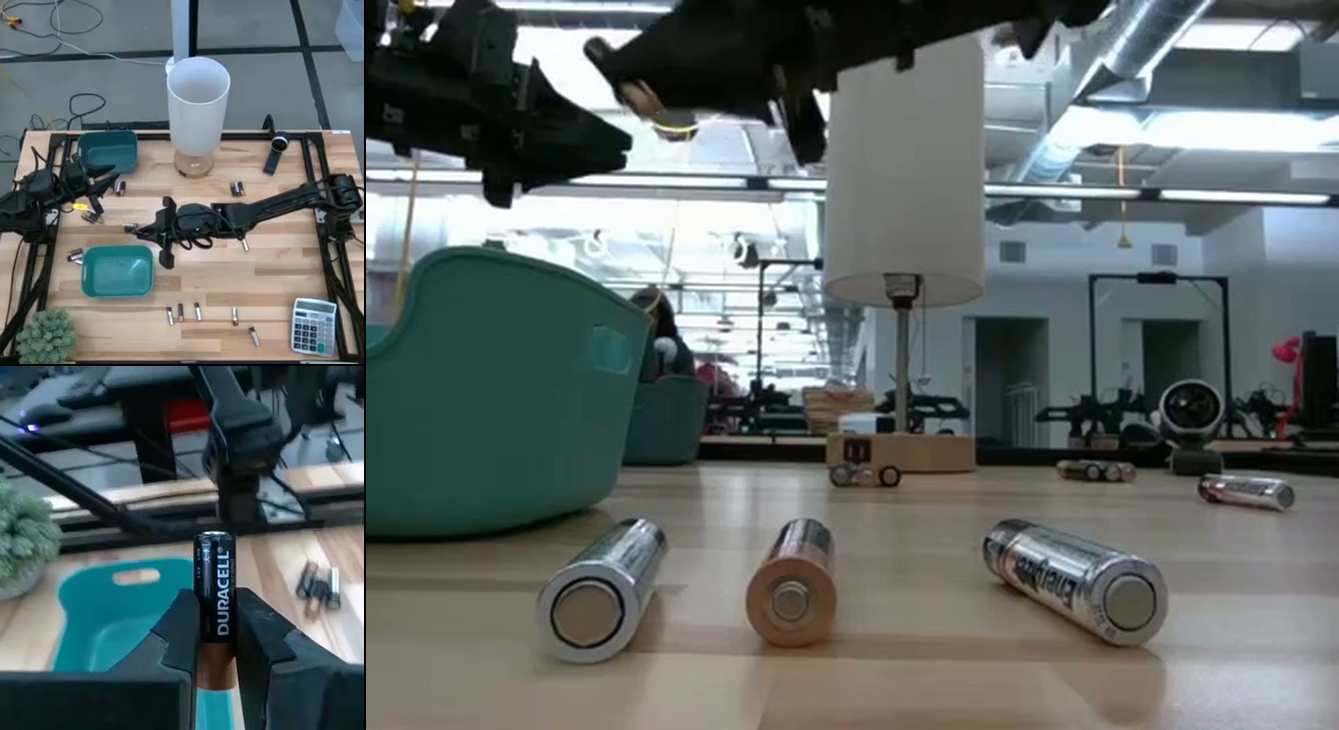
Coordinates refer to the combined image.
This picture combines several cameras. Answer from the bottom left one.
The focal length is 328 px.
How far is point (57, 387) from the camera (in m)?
0.921
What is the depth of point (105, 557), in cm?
45.8
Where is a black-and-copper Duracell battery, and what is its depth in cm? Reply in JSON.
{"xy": [213, 583], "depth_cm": 9.5}
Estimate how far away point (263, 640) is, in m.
0.069
